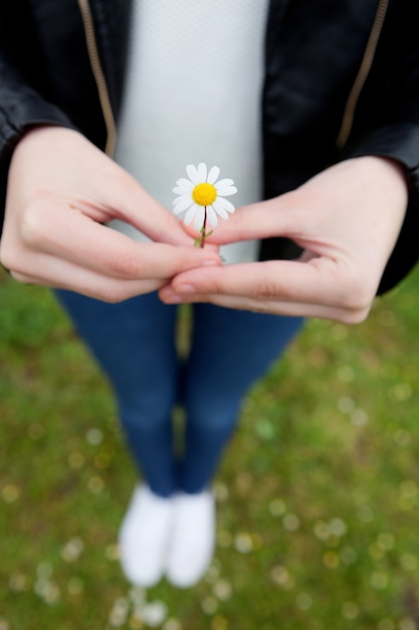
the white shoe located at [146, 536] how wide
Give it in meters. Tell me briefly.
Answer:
Roughly 0.09m.
